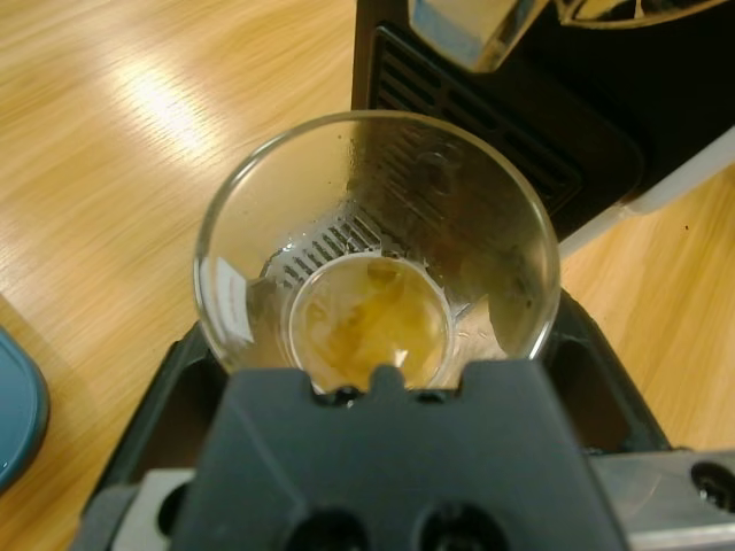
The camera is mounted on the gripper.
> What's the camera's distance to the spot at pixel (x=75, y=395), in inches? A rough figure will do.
Around 6 in.
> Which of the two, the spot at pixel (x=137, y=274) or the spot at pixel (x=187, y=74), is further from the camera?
The spot at pixel (x=187, y=74).
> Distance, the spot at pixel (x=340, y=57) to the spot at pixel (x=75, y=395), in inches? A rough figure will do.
Around 10 in.
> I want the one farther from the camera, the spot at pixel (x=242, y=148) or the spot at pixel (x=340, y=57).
The spot at pixel (x=340, y=57).
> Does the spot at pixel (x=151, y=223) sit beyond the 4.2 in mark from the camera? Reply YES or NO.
YES.
